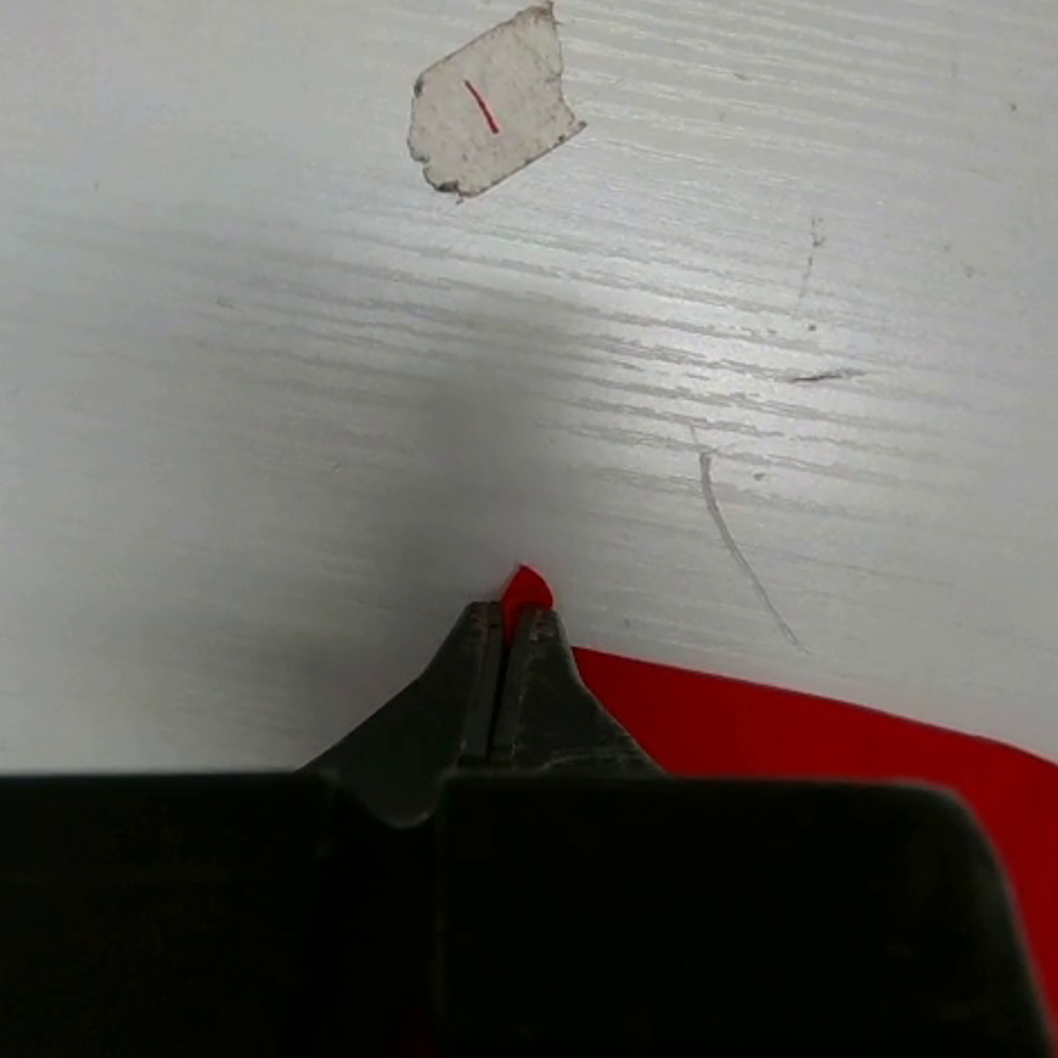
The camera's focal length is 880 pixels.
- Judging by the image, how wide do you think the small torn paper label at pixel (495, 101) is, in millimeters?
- I'd say 28 millimeters.
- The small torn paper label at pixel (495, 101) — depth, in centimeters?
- The depth is 13.7 centimeters.
